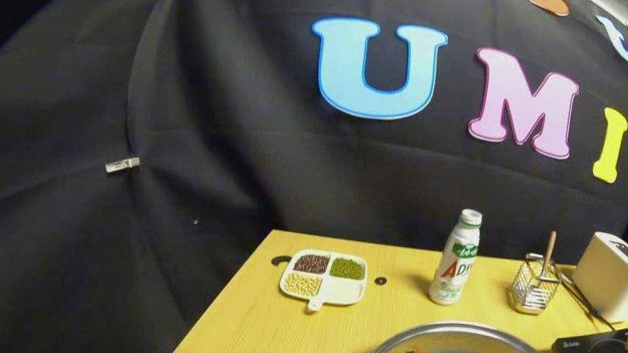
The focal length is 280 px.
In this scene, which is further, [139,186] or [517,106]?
[139,186]

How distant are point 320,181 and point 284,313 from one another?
0.380 metres

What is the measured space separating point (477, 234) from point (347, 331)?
0.928ft

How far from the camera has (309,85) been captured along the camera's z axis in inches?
25.29

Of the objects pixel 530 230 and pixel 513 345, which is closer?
pixel 513 345

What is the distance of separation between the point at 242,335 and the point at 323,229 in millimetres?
403

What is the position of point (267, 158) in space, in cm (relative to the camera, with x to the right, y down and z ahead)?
(-11.5, -5.3, 67.9)

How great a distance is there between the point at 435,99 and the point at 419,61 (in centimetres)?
12.1

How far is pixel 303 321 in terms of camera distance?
0.374 meters

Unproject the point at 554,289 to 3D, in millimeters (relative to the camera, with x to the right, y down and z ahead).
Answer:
(467, 217, 330)

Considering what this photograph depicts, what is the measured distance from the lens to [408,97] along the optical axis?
2.022 feet

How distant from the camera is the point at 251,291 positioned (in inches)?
17.60

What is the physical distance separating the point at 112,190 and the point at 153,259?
28.8cm

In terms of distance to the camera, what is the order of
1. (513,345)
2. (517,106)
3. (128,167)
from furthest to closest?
(128,167) > (517,106) > (513,345)

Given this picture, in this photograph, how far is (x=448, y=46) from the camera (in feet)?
1.901

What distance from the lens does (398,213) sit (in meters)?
0.678

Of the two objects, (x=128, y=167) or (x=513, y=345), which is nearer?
(x=513, y=345)

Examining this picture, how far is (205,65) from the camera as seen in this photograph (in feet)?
2.132

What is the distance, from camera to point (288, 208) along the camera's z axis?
694 millimetres

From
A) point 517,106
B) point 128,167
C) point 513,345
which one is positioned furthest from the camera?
point 128,167

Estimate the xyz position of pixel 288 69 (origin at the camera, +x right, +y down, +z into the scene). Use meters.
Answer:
(-0.068, -0.308, 0.641)

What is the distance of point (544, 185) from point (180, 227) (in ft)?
3.551

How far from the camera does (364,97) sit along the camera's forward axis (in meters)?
0.630
